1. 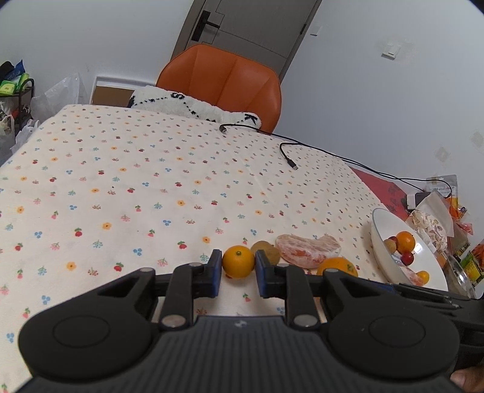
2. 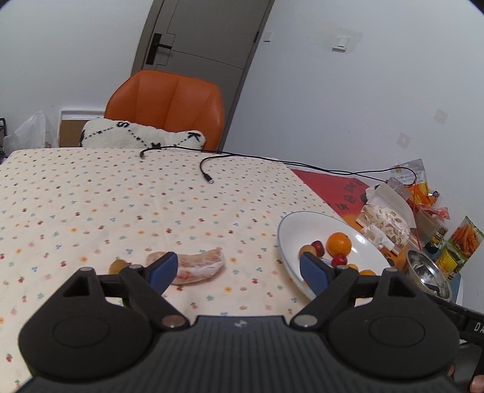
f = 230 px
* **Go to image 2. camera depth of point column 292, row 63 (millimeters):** 1195
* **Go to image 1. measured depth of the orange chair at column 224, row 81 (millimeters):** 788
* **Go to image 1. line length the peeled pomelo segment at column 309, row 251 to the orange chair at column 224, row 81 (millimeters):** 787
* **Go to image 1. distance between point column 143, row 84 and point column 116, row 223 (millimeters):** 1494
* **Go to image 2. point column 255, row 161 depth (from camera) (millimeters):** 595
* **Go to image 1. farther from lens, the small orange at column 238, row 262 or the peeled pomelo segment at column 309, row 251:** peeled pomelo segment
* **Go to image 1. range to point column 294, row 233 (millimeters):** 256
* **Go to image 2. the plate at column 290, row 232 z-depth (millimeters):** 313
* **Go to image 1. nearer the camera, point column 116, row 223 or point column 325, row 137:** point column 116, row 223
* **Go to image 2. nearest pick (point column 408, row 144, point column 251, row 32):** point column 408, row 144
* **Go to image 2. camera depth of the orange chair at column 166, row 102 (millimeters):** 803
